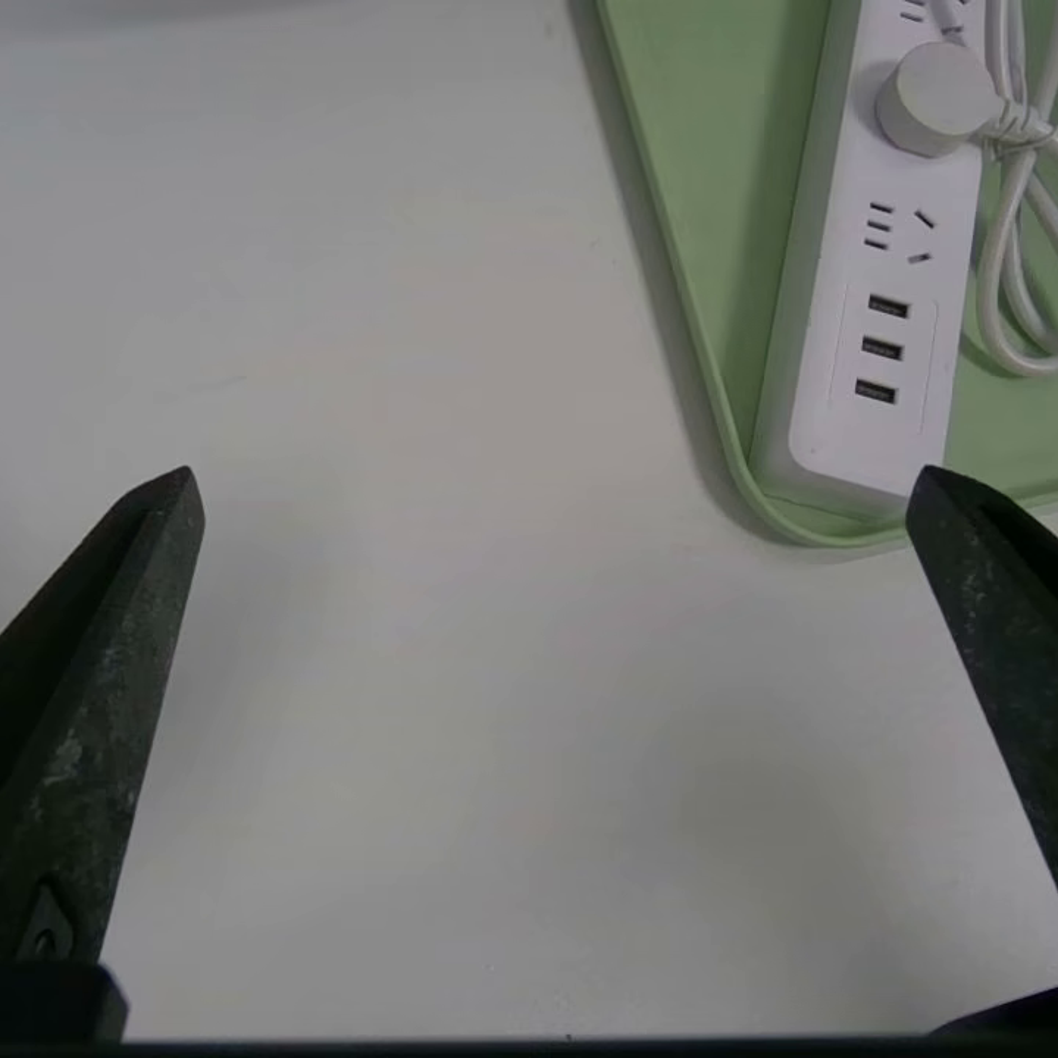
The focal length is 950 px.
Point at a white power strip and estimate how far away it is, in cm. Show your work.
Pixel: (870, 303)
Edges: (790, 234), (967, 264)
Size in pixels = sqrt((967 - 790)**2 + (264 - 234)**2) = 180 px
Physical size ~ 5.4 cm
Distance = focal length * physical size / size in pixels = 950 * 5.4 / 180 = 28.5 cm
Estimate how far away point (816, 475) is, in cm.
27.6
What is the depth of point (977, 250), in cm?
32.4
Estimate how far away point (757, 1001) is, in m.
0.276
